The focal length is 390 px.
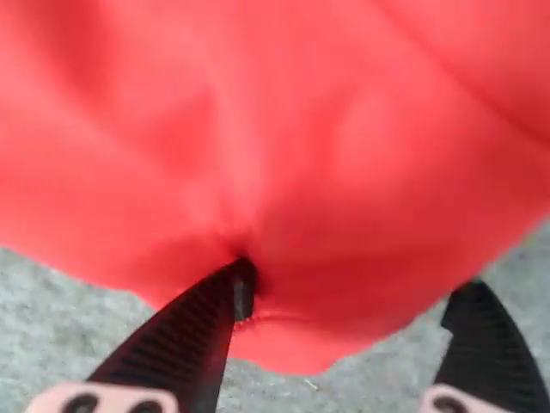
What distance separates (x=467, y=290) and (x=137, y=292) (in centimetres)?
9.7

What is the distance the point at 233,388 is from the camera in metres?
0.153

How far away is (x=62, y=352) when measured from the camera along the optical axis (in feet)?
0.492

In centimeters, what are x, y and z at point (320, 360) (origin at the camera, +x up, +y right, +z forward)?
(-5.2, 1.2, 13.1)

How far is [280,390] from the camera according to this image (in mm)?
150

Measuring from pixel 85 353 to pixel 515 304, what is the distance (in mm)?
150

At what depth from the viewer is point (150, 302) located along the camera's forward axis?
12.6 cm

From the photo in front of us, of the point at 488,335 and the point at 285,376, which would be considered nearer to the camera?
the point at 488,335

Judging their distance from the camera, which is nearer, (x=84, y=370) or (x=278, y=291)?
(x=278, y=291)

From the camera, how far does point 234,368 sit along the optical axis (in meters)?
0.144

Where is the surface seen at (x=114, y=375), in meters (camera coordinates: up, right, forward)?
(-0.034, -0.034, 0.079)

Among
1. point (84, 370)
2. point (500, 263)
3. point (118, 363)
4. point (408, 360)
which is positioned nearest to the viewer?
point (118, 363)

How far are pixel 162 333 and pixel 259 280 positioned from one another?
37 millimetres

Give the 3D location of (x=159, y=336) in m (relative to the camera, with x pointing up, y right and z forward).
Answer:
(-0.030, -0.028, 0.089)

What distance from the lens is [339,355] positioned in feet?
0.422

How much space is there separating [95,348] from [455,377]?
0.413 ft

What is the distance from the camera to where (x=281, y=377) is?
0.476 feet

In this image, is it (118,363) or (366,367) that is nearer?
(118,363)

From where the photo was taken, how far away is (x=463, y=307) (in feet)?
0.313

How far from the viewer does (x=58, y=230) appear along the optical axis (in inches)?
4.72

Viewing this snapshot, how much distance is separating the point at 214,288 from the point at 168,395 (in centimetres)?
3.6

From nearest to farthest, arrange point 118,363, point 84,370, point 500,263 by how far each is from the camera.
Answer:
point 118,363 < point 500,263 < point 84,370
